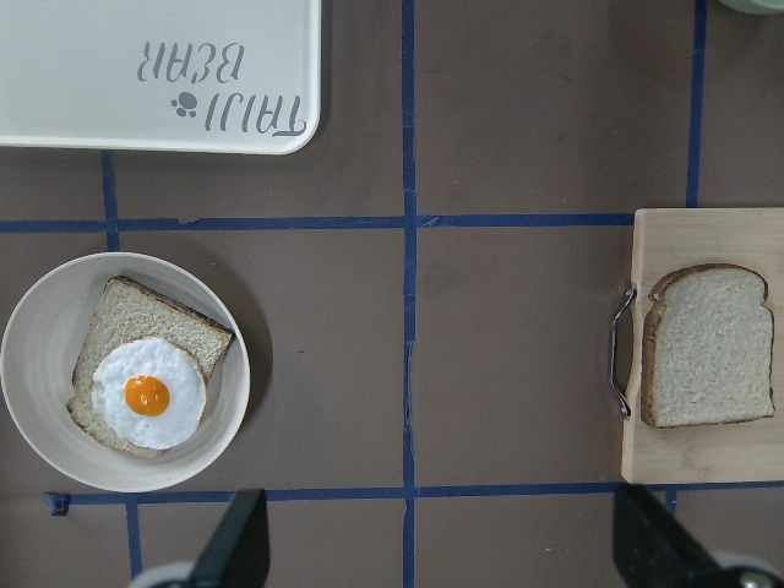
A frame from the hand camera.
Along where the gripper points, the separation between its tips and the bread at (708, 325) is 30.4 cm.
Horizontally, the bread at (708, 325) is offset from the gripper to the right.
